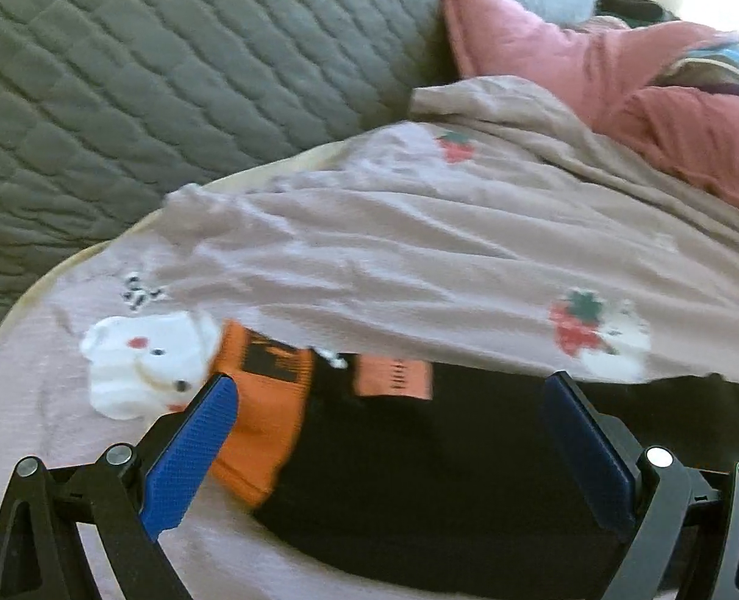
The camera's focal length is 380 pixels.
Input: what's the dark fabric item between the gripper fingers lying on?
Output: a printed sheet
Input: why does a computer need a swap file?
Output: It gives the system disk space to move memory pages to when RAM runs low.
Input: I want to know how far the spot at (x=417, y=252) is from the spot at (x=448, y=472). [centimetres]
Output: about 16.2 centimeters
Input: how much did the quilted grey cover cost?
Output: can't tell from the photo
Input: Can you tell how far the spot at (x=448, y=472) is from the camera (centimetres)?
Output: about 16.7 centimeters
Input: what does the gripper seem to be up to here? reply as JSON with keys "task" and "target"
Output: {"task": "picking up or handling a piece of clothing", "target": "black and orange fabric item"}
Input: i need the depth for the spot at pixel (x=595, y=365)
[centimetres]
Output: about 21.7 centimeters
